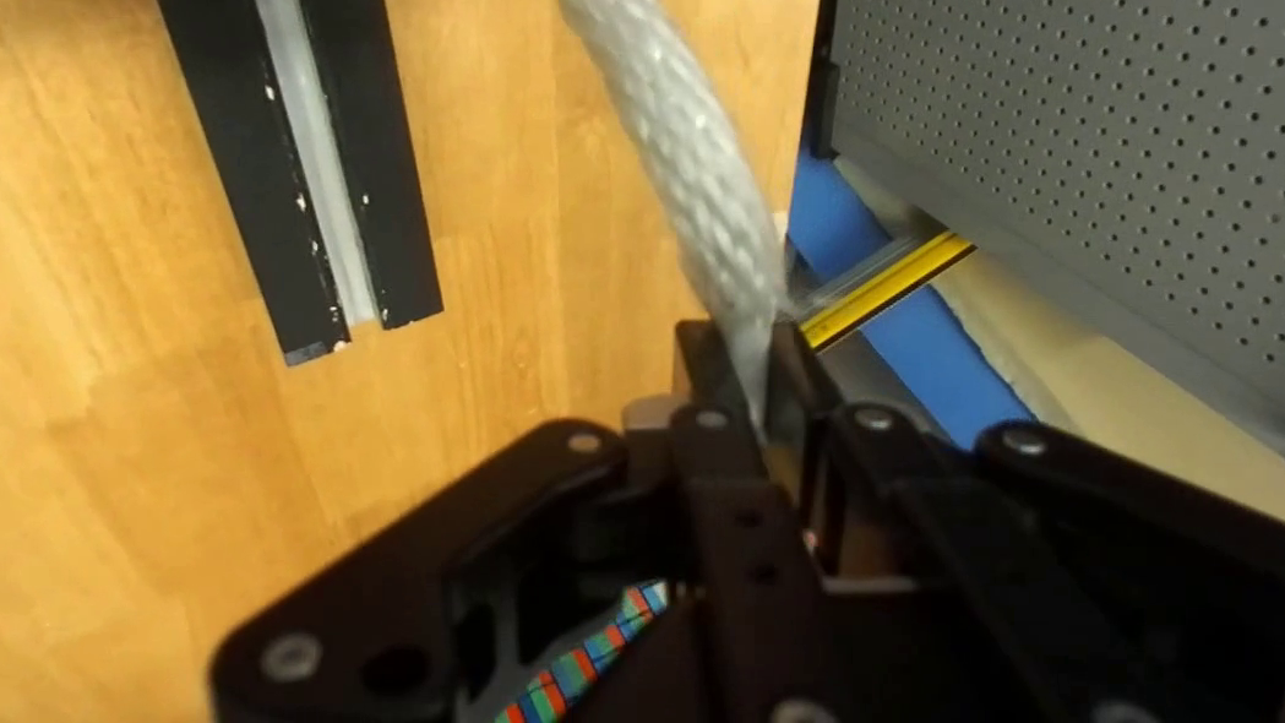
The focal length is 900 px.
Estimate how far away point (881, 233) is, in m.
1.265
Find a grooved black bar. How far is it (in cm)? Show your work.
Location: (243, 148)
Endpoints: (194, 104), (274, 76)
Apparent size = √((274 - 194)² + (104 - 76)²) = 85 px
Actual size ≈ 2.7 cm
Distance = focal length · actual size / apparent size = 900 · 2.7 / 85 = 28.6 cm
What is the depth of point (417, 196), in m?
0.347
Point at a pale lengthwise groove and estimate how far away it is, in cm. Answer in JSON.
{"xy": [319, 155], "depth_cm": 32.1}
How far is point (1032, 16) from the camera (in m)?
0.939
